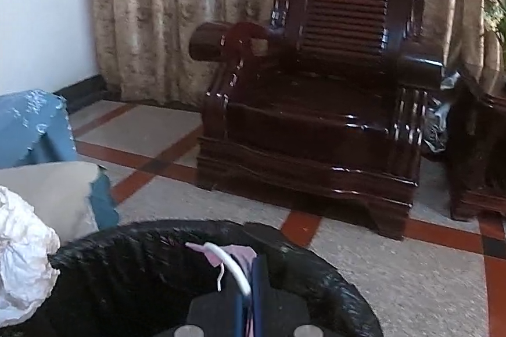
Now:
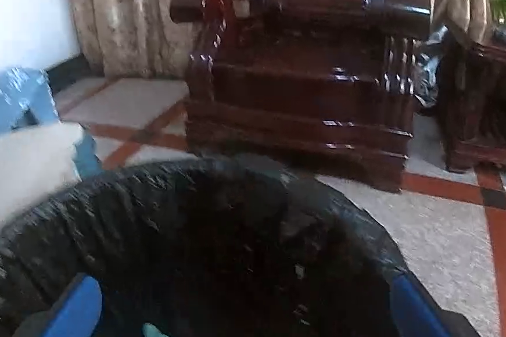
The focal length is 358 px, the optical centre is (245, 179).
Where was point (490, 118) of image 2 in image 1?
[496, 167]
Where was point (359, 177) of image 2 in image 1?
[363, 222]
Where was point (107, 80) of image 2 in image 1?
[124, 105]
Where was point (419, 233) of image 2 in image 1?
[417, 281]
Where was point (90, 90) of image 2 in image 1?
[107, 114]
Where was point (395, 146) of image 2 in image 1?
[401, 195]
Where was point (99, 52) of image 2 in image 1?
[118, 75]
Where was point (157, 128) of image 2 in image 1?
[169, 158]
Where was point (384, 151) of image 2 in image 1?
[389, 199]
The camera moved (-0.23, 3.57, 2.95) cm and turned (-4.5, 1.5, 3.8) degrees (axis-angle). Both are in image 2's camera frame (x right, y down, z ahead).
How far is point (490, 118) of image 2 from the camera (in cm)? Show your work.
In image 1: (496, 167)
Lens distortion: too large to triangulate
Depth ≈ 122.6 cm
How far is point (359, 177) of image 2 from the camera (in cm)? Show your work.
In image 1: (363, 222)
Lens distortion: too large to triangulate
Depth ≈ 116.4 cm
